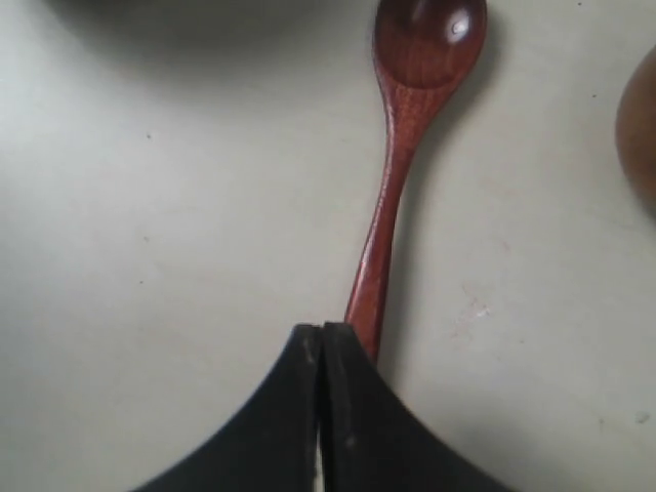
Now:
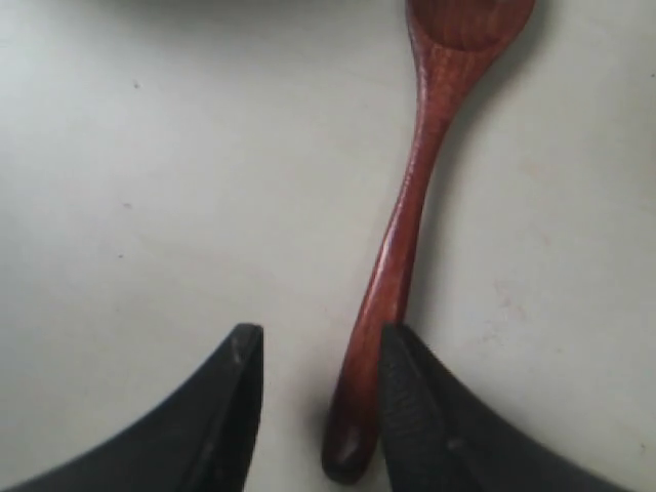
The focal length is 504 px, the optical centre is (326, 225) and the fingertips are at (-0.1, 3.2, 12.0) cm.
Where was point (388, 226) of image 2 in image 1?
[366, 241]
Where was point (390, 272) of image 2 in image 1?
[369, 281]
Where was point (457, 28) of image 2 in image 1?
[419, 68]
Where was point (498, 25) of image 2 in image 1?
[453, 64]
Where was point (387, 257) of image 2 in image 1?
[366, 268]
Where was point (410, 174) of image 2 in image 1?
[383, 197]
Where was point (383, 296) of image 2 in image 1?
[364, 302]
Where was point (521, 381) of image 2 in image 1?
[489, 370]
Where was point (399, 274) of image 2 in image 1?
[377, 282]
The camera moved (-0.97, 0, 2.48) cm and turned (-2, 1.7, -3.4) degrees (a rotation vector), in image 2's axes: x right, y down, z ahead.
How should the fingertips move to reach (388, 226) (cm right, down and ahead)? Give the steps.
In image 1: (366, 241)
Lens distortion: small
Corrected for the turn = (366, 241) rotated by (2, -1.7, 3.4) degrees = (350, 225)
Shift in x = 350 - 388 = -38 px
Pixels from centre = 350 - 326 = 24 px
Depth = (focal length * move right - pixels from centre * move ahead) / shift = (504 * (-0.97) - 24 * 2.48) / (-38) = (-488.88 - 59.52) / (-38) = -548.4 / (-38) = 14.4 cm
Right of the camera = (x - centre x) * depth / focal length = (388 - 326) * 14.4 / 504 = 1.8 cm
Down from the camera = (y - centre y) * depth / focal length = (226 - 225) * 14.4 / 504 = 0.0 cm
Offset = (right, down, depth) - fingertips = (1.8, 0.0, 14.4) - (-0.1, 3.2, 12.0) = (1.9, -3.2, 2.4) cm
Would closing now pinch that exact spot? no
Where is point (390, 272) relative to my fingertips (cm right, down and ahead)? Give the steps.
In image 1: (369, 281)
Lens distortion: small
Corrected for the turn = (369, 281) rotated by (2, -1.7, 3.4) degrees = (351, 265)
Shift in x = 351 - 390 = -39 px
Pixels from centre = 351 - 326 = 25 px
Depth = (focal length * move right - pixels from centre * move ahead) / shift = (504 * (-0.97) - 25 * 2.48) / (-39) = (-488.88 - 62) / (-39) = -550.88 / (-39) = 14.1 cm
Right of the camera = (x - centre x) * depth / focal length = (390 - 326) * 14.1 / 504 = 1.8 cm
Down from the camera = (y - centre y) * depth / focal length = (272 - 225) * 14.1 / 504 = 1.3 cm
Offset = (right, down, depth) - fingertips = (1.8, 1.3, 14.1) - (-0.1, 3.2, 12.0) = (1.9, -1.9, 2.1) cm
Would closing now pinch that exact spot? no
